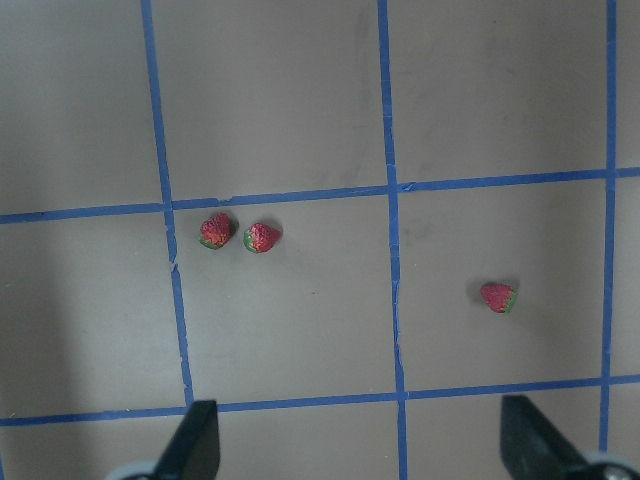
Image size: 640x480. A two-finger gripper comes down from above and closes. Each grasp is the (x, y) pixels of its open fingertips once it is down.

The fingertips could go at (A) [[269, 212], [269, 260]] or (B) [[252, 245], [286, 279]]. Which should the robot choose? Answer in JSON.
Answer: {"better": "A", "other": "finger_hits_object"}

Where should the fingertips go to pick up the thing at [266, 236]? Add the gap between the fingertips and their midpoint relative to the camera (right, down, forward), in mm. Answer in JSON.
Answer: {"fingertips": [[243, 219], [279, 252]], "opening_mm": 52, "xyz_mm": [-64, -6, 501]}

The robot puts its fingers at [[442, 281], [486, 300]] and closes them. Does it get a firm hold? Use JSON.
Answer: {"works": false, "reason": "finger_hits_object"}

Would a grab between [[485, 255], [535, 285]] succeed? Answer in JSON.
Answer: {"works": false, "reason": "misses"}

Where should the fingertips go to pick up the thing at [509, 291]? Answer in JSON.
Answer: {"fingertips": [[481, 313], [509, 276]]}

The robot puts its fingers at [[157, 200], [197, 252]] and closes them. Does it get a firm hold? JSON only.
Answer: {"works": false, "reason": "misses"}

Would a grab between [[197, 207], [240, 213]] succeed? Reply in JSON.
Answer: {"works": false, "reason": "slips"}

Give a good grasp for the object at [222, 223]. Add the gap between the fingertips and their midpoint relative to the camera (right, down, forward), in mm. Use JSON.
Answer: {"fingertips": [[195, 226], [240, 235]], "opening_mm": 50, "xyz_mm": [-111, -12, 500]}

